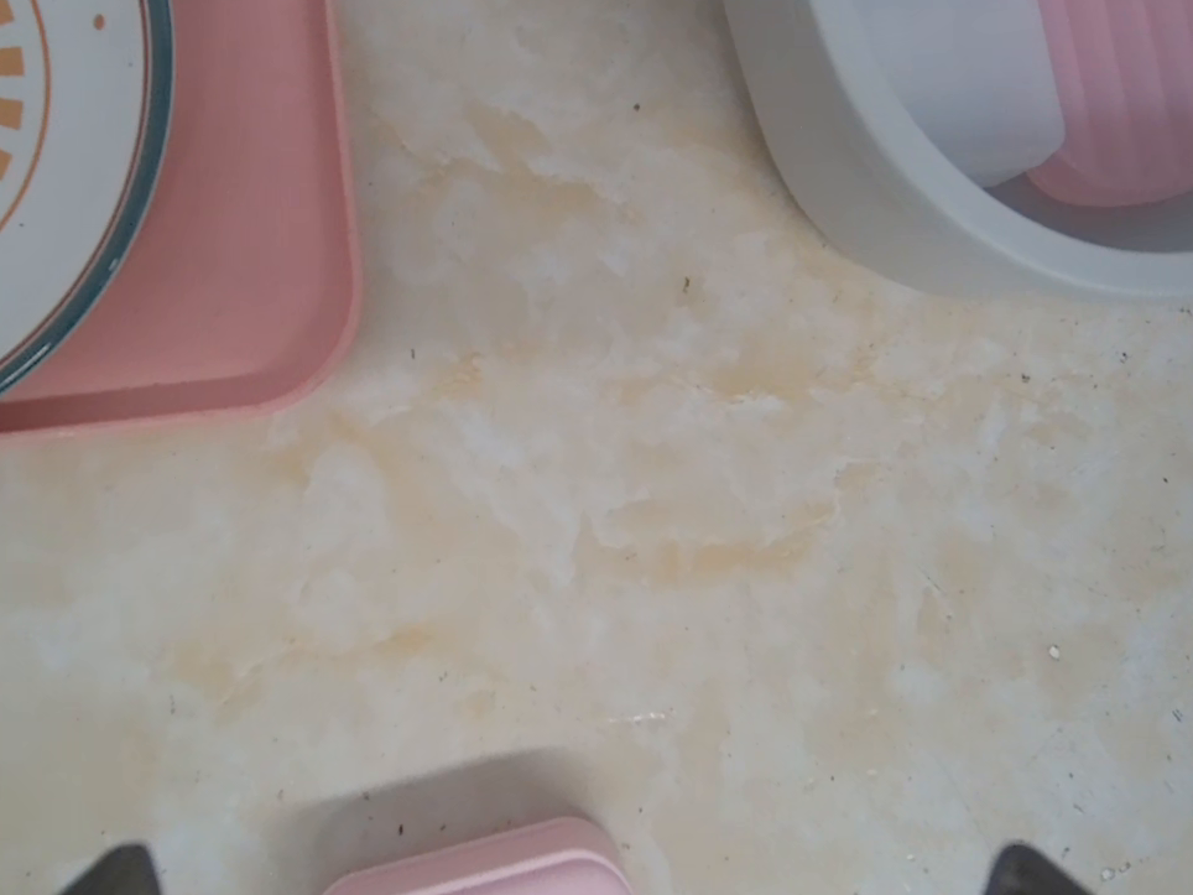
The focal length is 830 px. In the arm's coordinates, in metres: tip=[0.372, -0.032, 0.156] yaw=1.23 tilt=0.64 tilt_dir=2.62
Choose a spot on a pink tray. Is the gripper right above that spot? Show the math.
Pink tray: at (224, 316)
Where the gripper would land: (475, 667)
Error right in the picture ≈ -0.074 m
Error up in the picture ≈ 0.094 m
Picture right, in the arm's axes = (cos(yaw), sin(yaw)) = (cos(1.23), sin(1.23)) = (0.334, 0.942)
Picture up, in the arm's axes = (-sin(yaw), cos(yaw)) = (-0.942, 0.334)
Move = error right * picture right + error up * picture up = -0.074 * (0.334, 0.942) + 0.094 * (-0.942, 0.334) = (-0.113, -0.038) m
Goal = tip + move = (0.372, -0.032) + (-0.113, -0.038) = (0.259, -0.070) m
Distance to move = sqrt((-0.113)^2 + (-0.038)^2) = 0.119 m
Lined up (within 0.02 m)? 0.119 >= 0.02, so no
